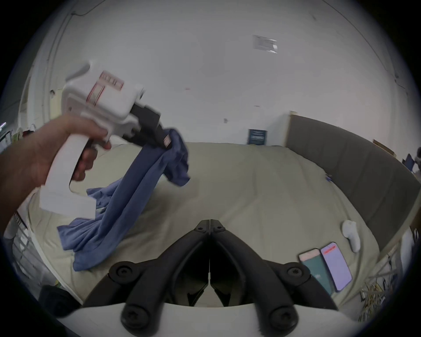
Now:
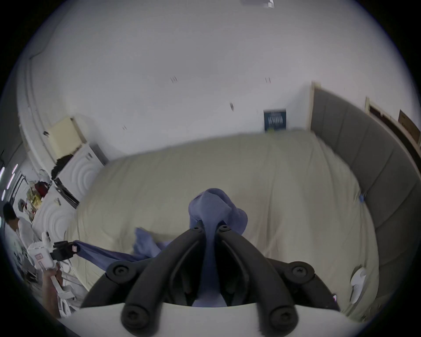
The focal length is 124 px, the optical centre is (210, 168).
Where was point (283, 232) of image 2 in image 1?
[268, 195]
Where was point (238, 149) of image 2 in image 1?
[225, 150]
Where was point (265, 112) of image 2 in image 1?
[250, 129]
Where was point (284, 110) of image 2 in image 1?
[265, 131]
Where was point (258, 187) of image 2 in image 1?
[243, 169]
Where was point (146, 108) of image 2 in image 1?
[153, 106]
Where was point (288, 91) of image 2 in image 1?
[270, 116]
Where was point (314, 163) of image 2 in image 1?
[288, 162]
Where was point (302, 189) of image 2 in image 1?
[279, 173]
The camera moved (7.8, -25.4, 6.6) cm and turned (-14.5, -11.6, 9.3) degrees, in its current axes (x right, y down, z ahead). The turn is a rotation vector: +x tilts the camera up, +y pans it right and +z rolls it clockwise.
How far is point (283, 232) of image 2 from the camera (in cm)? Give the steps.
In image 1: (268, 195)
Lens distortion: too large to triangulate
Depth ~ 32.6 cm
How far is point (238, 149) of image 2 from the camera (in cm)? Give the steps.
In image 1: (225, 150)
Lens distortion: small
Without the rotation = (225, 150) rotated by (14.5, 11.6, -9.3) degrees = (247, 110)
Parallax in y = 110 - 149 = -39 px
Pixels from centre = 110 - 168 = -58 px
Depth = (focal length * move down - pixels from centre * move ahead) / parallax = (124 * (-25.4) - (-58) * 6.6) / (-39) = (-3149.6 - (-382.8)) / (-39) = -2766.8 / (-39) = 70.9 cm
